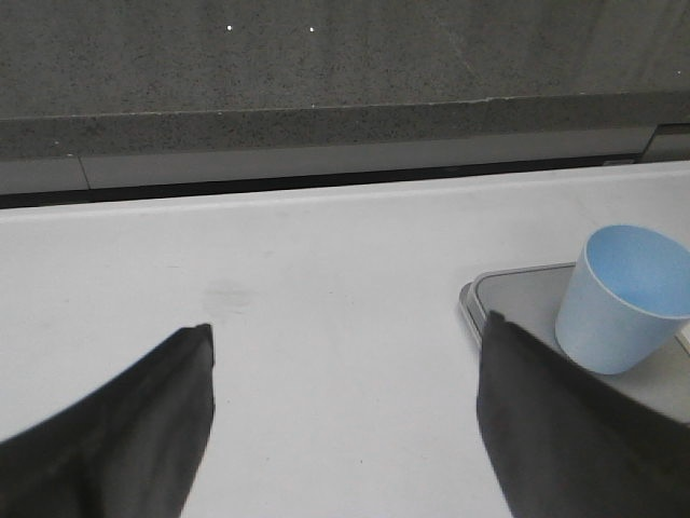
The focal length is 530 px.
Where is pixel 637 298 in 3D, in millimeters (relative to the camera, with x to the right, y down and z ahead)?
(196, 42, 358)

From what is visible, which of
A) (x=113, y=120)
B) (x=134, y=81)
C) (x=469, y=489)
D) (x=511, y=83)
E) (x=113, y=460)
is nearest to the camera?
(x=113, y=460)

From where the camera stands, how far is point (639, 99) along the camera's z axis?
526mm

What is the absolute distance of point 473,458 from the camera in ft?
1.169

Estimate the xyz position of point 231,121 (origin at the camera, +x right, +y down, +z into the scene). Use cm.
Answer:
(-9.9, -9.8, 45.9)

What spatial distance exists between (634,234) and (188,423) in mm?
331

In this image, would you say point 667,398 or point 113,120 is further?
point 113,120

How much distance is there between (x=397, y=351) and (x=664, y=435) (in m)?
0.347

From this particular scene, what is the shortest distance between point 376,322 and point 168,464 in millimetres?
346

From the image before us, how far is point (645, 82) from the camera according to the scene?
0.535 m

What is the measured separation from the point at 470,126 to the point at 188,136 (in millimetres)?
262

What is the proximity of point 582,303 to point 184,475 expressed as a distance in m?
0.296

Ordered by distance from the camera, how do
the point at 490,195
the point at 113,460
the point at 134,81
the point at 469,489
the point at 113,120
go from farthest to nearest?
the point at 490,195 → the point at 134,81 → the point at 113,120 → the point at 469,489 → the point at 113,460

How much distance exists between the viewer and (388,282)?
45.9 cm

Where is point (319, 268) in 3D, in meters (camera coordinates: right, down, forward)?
(-0.023, 0.029, 0.464)

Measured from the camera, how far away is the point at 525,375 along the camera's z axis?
0.095 meters

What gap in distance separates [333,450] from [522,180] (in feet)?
1.170

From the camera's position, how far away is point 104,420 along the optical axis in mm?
73

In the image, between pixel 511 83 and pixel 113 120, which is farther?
pixel 511 83

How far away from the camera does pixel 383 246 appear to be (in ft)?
1.601

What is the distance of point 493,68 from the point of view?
21.09 inches

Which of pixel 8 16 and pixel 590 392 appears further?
pixel 8 16

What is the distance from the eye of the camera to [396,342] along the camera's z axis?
41.6 centimetres
